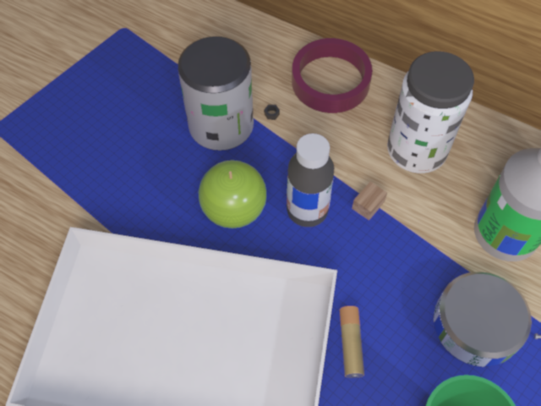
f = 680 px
the point at (390,71) depth value = 81.9 cm
estimated 3D distance, the point at (200,254) to the battery located at (352,342) = 16.8 cm
real distance the bottle located at (309,181) to the block located at (369,200) = 9.8 cm
estimated depth of the battery located at (352,342) = 63.5 cm
range to the block located at (369,200) = 70.9 cm
deeper object, the bottle located at (309,181) vs the point at (384,54) = the point at (384,54)
the point at (484,186) distance from lens = 74.0 cm
